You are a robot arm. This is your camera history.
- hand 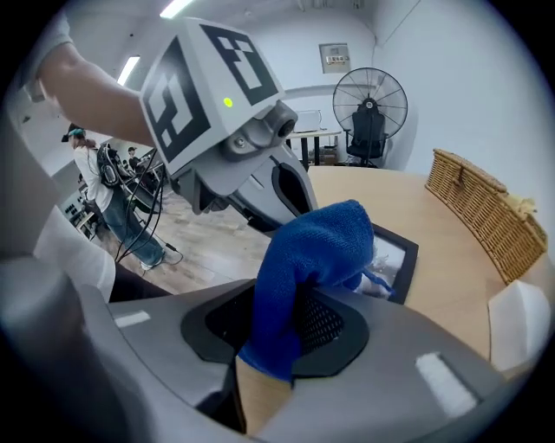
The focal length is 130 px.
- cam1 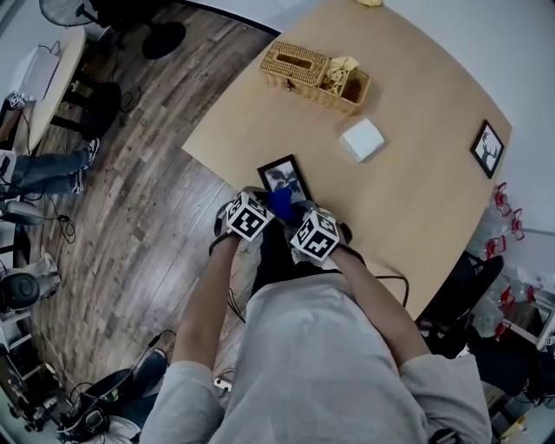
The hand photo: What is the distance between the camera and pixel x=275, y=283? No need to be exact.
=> 8 cm
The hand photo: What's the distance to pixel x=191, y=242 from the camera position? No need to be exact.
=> 135 cm
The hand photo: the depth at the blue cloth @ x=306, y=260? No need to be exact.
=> 8 cm
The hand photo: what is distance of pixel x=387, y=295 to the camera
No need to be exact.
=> 10 cm
